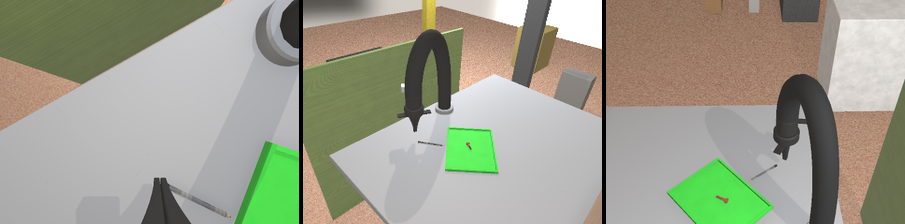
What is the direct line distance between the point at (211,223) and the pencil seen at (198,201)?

A straight line from the point at (211,223) to the pencil seen at (198,201) would be 0.043 meters long.

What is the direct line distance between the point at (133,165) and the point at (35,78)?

A straight line from the point at (133,165) to the point at (35,78) would be 1.110 meters long.

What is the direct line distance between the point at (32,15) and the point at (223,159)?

A straight line from the point at (32,15) to the point at (223,159) would be 0.554 meters long.

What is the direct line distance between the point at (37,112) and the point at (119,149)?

A straight line from the point at (37,112) to the point at (119,149) would be 0.123 meters long.

